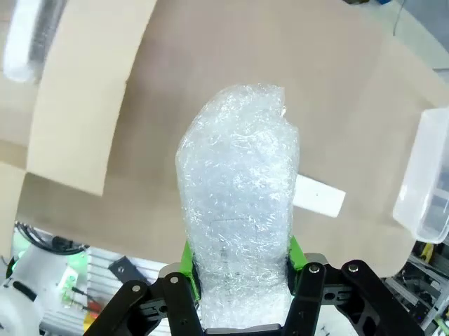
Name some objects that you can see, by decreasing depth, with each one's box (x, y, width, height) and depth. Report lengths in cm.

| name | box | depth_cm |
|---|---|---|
| black plastic part | [108, 256, 40, 28] | 57.0 |
| black plastic part | [51, 236, 23, 15] | 50.9 |
| cardboard box | [18, 0, 431, 276] | 44.2 |
| clear plastic container | [393, 108, 56, 136] | 42.9 |
| black plastic part | [13, 281, 23, 21] | 36.4 |
| cardboard box | [0, 0, 155, 255] | 26.3 |

